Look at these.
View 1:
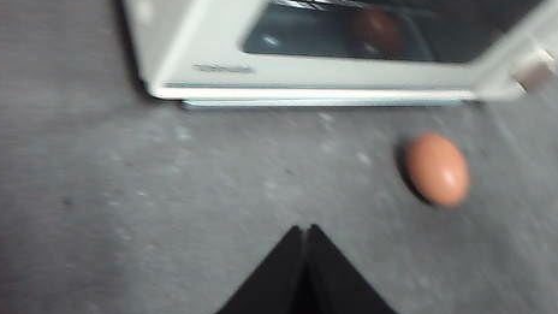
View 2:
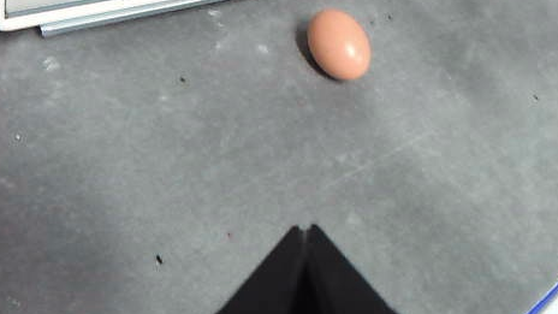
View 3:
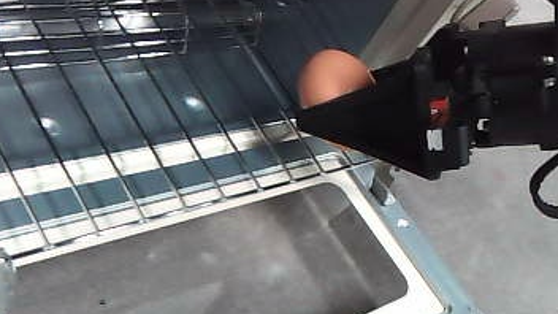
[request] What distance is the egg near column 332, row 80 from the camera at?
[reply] approx. 398 mm
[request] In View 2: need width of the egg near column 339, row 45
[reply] approx. 49 mm
